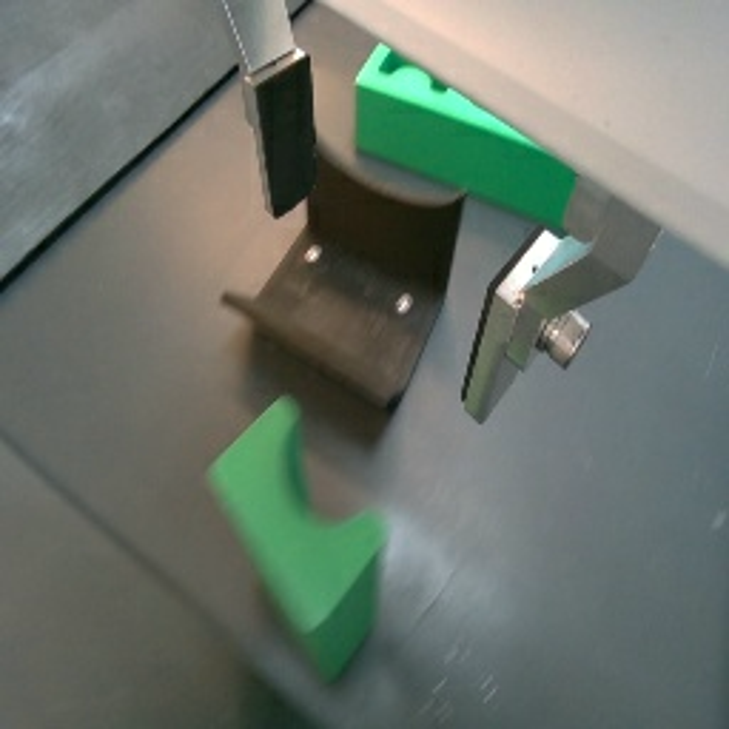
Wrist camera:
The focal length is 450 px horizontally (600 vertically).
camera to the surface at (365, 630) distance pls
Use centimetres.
That's 22.1 cm.
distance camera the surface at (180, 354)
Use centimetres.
Roughly 30.8 cm from the viewpoint.
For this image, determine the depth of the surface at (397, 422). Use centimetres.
Around 28.7 cm.
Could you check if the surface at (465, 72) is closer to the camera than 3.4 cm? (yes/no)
No
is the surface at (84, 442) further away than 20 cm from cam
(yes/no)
Yes
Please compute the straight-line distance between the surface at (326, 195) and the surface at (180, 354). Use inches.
5.3 in
